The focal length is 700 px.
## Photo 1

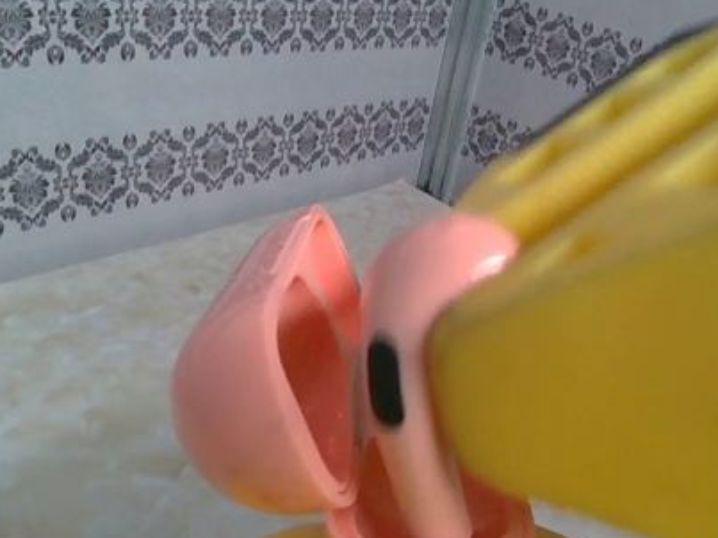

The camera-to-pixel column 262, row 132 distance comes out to 73.6 centimetres.
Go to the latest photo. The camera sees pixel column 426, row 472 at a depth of 6.2 centimetres.
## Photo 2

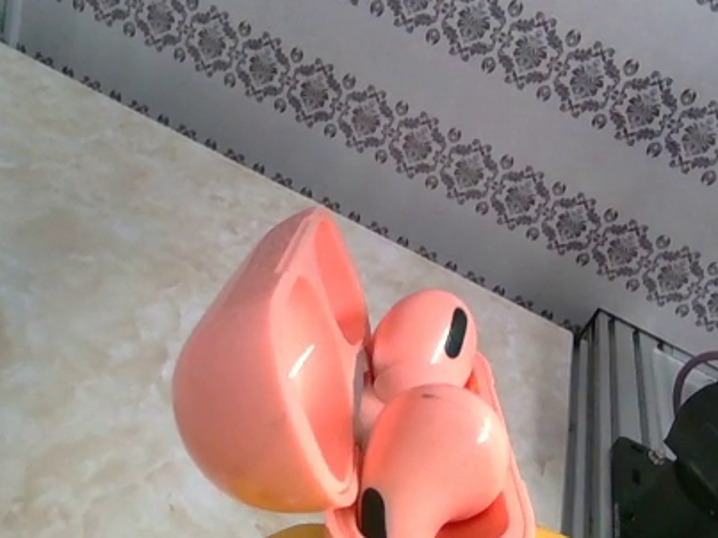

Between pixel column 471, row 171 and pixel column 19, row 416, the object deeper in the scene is pixel column 471, row 171.
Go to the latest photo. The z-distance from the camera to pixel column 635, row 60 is 62.8 centimetres.
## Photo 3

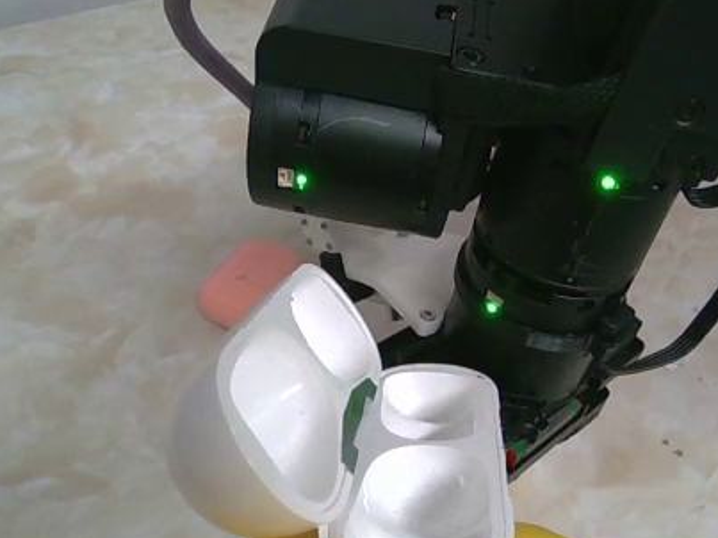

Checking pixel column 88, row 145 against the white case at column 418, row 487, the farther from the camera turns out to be pixel column 88, row 145.
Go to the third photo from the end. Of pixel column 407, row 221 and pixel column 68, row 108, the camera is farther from pixel column 407, row 221.
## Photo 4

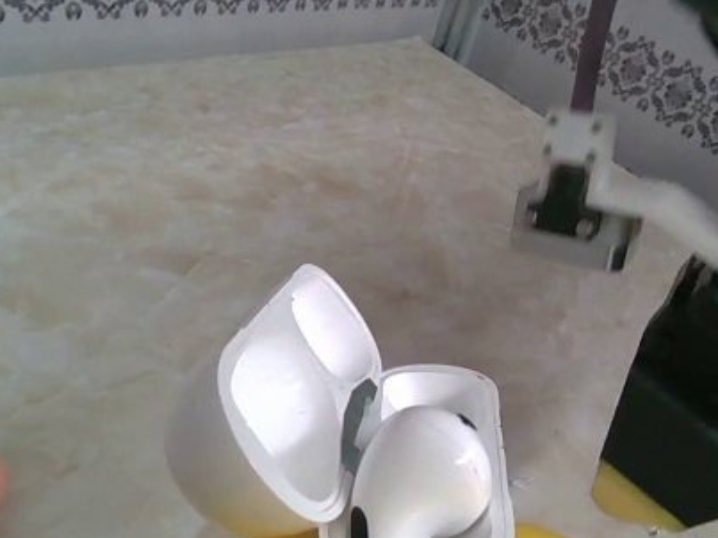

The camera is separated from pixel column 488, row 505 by 7.6 centimetres.
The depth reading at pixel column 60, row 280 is 40.7 centimetres.
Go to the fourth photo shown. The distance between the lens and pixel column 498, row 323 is 47.1 centimetres.
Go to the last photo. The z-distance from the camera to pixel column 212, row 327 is 40.7 centimetres.
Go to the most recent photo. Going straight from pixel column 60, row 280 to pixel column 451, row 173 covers 34.4 centimetres.
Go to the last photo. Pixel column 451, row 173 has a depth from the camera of 62.4 centimetres.
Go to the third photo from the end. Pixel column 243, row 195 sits 66.2 centimetres from the camera.
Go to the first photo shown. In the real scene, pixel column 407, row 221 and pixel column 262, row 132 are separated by 19.0 centimetres, point to point.
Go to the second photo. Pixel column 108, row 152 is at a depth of 63.7 centimetres.
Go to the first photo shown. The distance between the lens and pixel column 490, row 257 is 6.1 centimetres.
